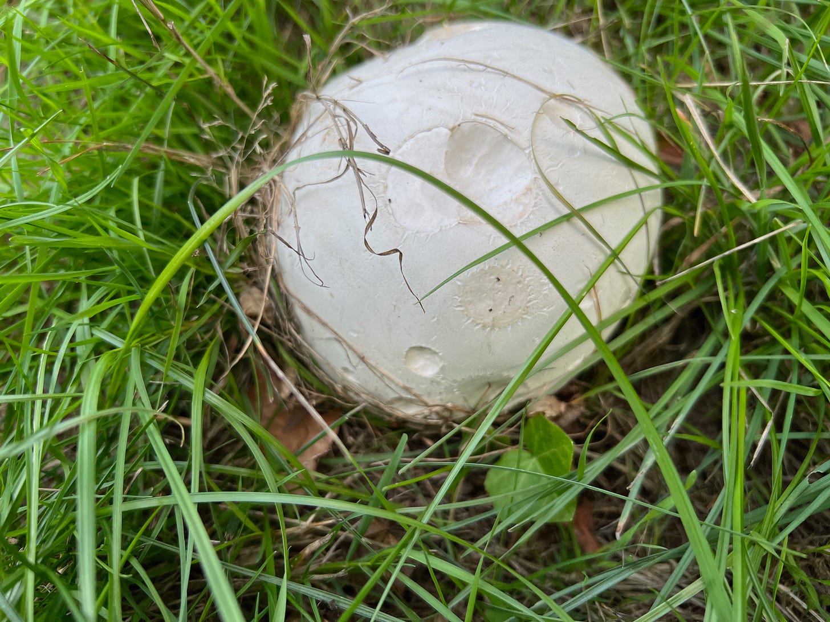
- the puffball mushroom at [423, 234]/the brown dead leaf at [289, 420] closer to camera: the puffball mushroom
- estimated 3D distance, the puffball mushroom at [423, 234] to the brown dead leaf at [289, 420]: 154 mm
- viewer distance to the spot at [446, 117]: 347 mm
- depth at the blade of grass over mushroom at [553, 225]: 341 mm
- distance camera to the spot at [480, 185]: 350 mm
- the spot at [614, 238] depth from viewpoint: 358 mm
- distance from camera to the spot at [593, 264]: 354 mm
